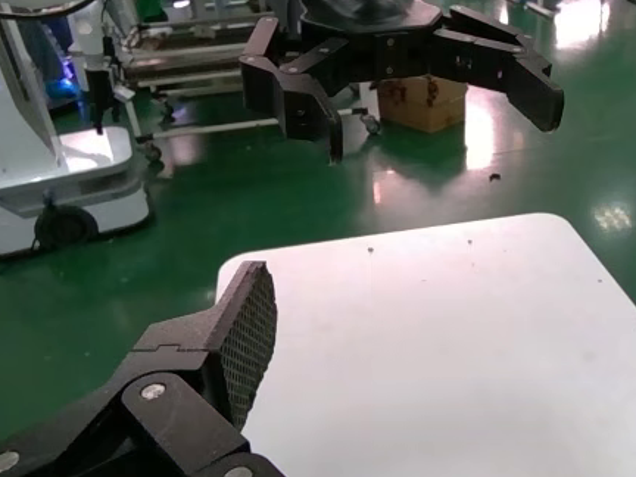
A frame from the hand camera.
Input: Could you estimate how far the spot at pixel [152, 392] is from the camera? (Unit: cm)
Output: Depth: 10.6 centimeters.
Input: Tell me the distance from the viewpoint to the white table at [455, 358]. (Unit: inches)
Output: 29.4 inches.
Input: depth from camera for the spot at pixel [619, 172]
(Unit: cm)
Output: Maybe 219.4 centimeters.
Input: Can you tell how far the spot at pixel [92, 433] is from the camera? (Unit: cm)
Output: I'd estimate 10.3 centimeters.
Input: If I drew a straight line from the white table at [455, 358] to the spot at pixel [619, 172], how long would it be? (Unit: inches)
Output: About 69.4 inches, straight-line.
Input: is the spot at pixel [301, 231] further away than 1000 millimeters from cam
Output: Yes.
